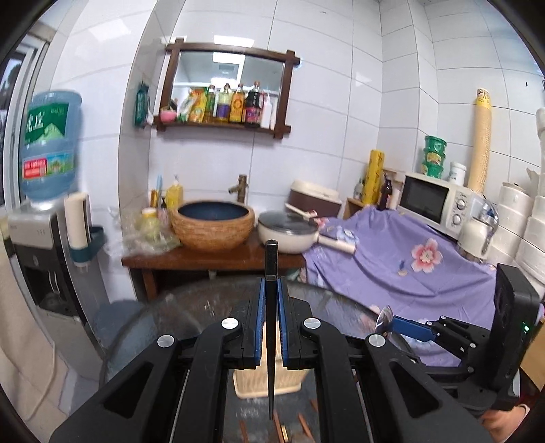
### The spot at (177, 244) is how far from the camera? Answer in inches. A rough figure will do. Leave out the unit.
33

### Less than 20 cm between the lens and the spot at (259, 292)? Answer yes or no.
yes

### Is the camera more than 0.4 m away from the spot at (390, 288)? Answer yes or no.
yes

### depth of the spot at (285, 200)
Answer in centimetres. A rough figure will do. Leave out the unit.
129

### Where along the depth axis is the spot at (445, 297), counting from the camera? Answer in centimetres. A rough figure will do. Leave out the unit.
59

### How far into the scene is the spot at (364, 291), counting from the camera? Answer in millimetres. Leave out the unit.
815

